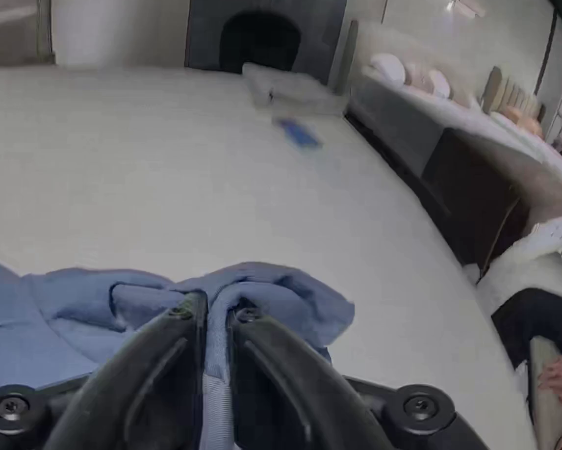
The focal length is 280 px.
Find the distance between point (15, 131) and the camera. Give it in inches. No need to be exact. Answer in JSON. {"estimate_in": 15}
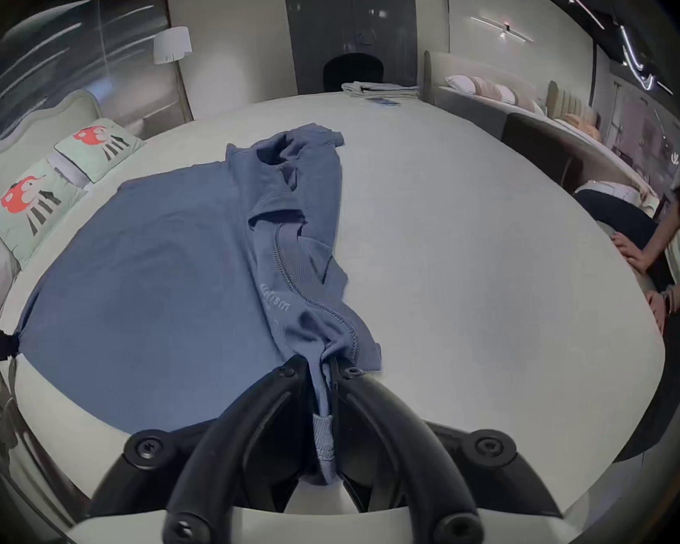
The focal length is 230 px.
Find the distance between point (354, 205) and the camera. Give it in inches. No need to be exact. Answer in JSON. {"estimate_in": 9}
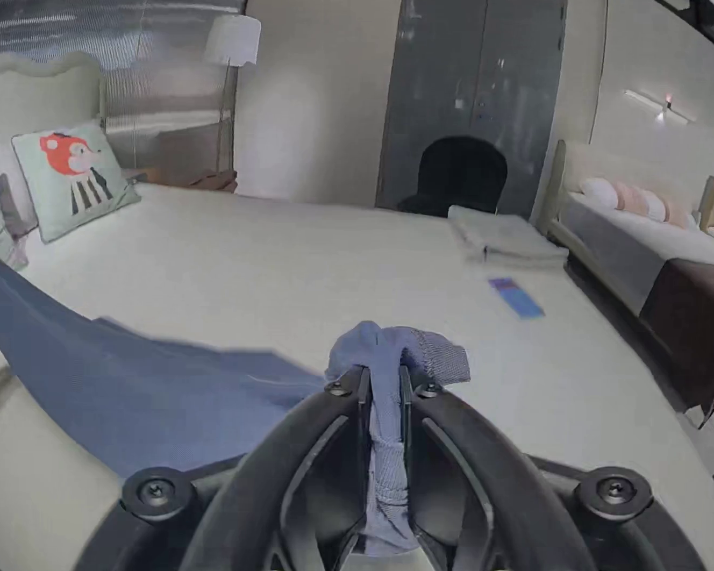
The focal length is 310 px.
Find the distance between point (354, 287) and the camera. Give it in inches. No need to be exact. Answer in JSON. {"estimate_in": 23}
